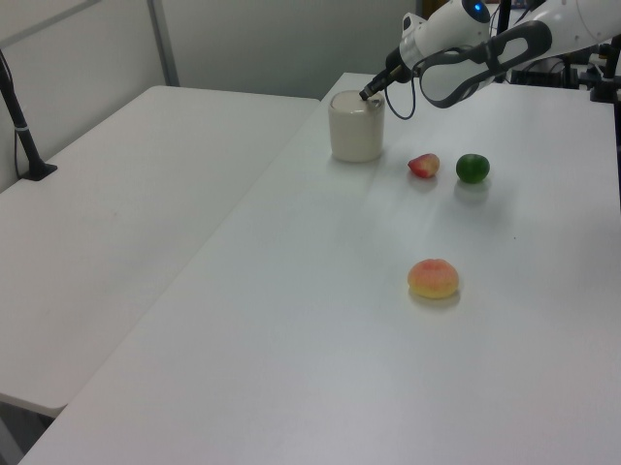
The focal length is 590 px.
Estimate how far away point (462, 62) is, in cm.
107.3
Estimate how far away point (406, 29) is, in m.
1.254
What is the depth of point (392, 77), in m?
1.289
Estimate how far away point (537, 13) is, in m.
0.994
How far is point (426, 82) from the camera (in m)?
1.124
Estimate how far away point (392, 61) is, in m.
1.272
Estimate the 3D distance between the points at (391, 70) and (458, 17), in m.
0.201
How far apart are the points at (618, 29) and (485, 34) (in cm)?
25.0
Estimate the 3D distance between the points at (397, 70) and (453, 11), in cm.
18.5
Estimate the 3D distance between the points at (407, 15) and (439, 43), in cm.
13.9
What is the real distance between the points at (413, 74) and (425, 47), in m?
0.082
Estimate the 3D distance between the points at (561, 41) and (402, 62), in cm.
35.4
